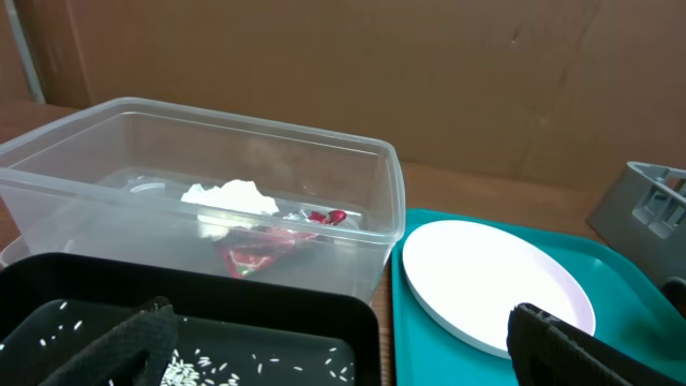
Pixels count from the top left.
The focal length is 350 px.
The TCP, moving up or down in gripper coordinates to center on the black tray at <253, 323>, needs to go 14.2 centimetres down.
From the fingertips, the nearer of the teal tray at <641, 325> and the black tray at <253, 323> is the black tray.
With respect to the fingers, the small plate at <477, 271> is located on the right.
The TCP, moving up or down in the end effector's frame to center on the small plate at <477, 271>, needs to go 16.9 centimetres down.
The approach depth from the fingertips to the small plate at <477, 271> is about 23.0 centimetres.
